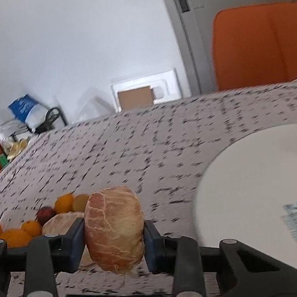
<question>Pick the nearer of the surface at 273,116 and the white plate at 289,191.</question>
<answer>That's the white plate at 289,191.</answer>
<question>Pick the nearer of the surface at 159,76 and the surface at 13,117.</question>
<answer>That's the surface at 159,76.</answer>
<question>Pick the nearer of the surface at 121,29 and the surface at 178,158.</question>
<answer>That's the surface at 178,158.</answer>
<question>Pick the nearer of the surface at 32,106 and the surface at 204,4.</question>
<answer>That's the surface at 204,4.</answer>
<question>If you stretched a string from the white plate at 289,191 straight to the surface at 32,106, how long would it be?</question>
<answer>Straight line: 1.97 m.</answer>
